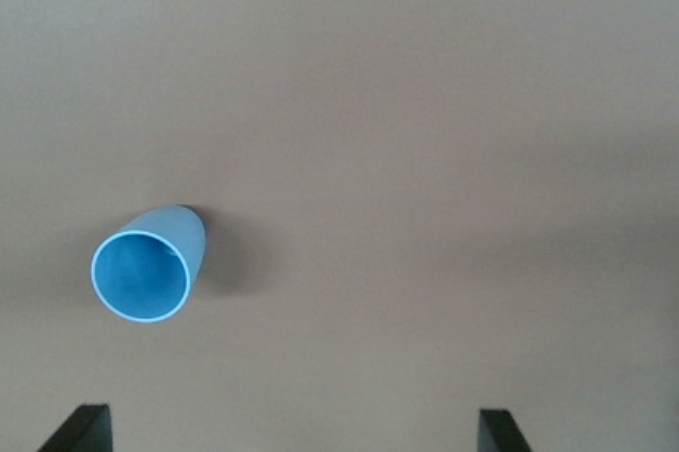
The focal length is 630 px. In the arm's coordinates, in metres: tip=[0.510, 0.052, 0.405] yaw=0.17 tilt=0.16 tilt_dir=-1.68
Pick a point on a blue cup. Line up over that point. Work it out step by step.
Blue cup: at (147, 266)
Going straight down, the gripper lands at: (344, 144)
Error right in the image ≈ -0.175 m
Error up in the image ≈ -0.102 m
Image right, in the arm's axes = (cos(yaw), sin(yaw)) = (cos(0.17), sin(0.17)) = (0.986, 0.169)
Image up, in the arm's axes = (-sin(yaw), cos(yaw)) = (-0.169, 0.986)
Move = error right × image right + error up × image up = -0.175 × (0.986, 0.169) + (-0.102) × (-0.169, 0.986) = (-0.155, -0.130) m
New position = tip + move = (0.510, 0.052) + (-0.155, -0.130) = (0.355, -0.078) m
Distance to move = √((-0.155)² + (-0.130)²) = 0.202 m
Lined up before moving (within 0.02 m)? 0.202 ≥ 0.02, so no
